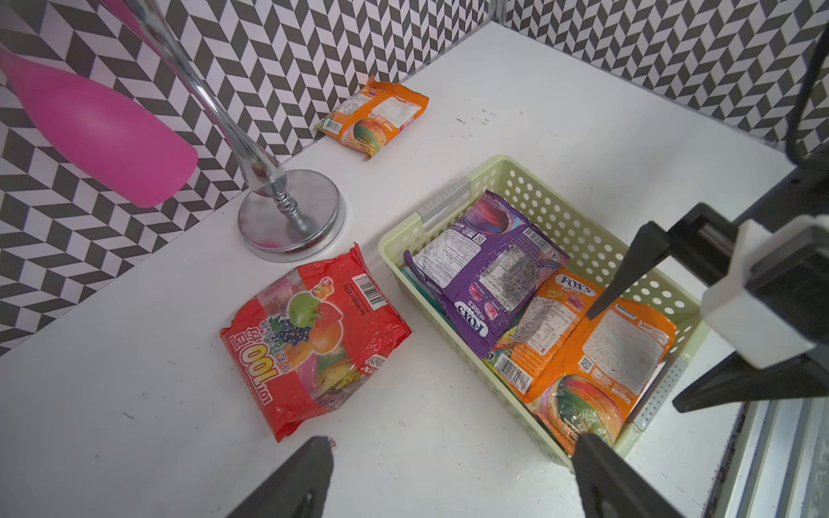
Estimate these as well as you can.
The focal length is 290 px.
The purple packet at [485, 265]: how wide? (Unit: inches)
4.8 inches.
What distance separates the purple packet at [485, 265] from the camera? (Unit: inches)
12.7 inches.
